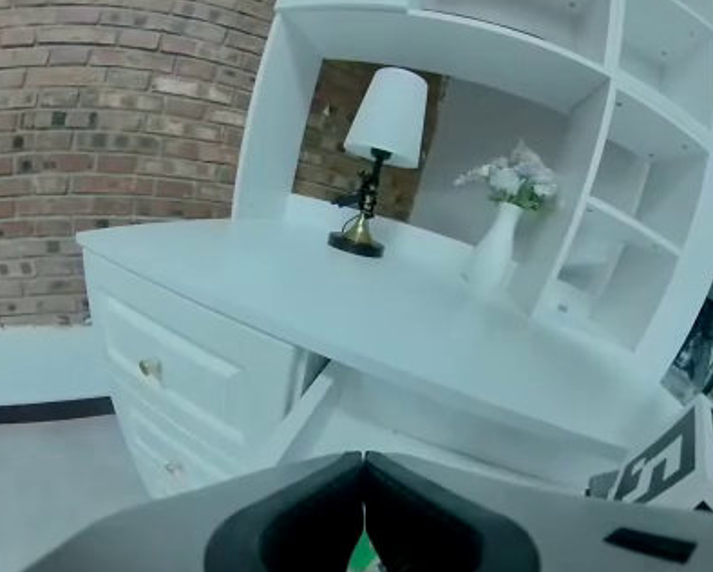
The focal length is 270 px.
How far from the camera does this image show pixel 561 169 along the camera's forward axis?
518 mm

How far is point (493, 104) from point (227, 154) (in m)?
1.046

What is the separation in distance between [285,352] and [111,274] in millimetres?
279

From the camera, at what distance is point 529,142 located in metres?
0.921

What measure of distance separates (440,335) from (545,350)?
0.617 ft

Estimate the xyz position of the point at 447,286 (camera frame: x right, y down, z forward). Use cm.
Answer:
(17.9, 0.0, 52.5)

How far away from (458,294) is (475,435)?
28.0 cm

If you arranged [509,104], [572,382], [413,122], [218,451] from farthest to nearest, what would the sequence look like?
[509,104]
[413,122]
[218,451]
[572,382]

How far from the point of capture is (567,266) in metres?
0.733

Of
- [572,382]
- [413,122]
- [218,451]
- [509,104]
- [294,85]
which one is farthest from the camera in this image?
[509,104]

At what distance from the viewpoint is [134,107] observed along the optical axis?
570 millimetres

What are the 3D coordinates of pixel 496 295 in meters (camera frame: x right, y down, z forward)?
(0.314, 0.018, 0.576)

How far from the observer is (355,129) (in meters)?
0.509

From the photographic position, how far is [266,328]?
0.241 meters

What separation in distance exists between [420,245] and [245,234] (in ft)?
1.460

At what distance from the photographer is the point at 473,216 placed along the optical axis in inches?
43.71

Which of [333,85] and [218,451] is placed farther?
[333,85]

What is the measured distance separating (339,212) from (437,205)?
60.3 cm

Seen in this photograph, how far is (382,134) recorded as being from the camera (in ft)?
1.615

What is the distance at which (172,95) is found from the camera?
61.3cm

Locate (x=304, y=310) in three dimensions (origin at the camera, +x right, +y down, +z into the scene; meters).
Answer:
(-0.052, 0.024, 0.275)

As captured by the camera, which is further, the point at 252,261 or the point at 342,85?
the point at 342,85
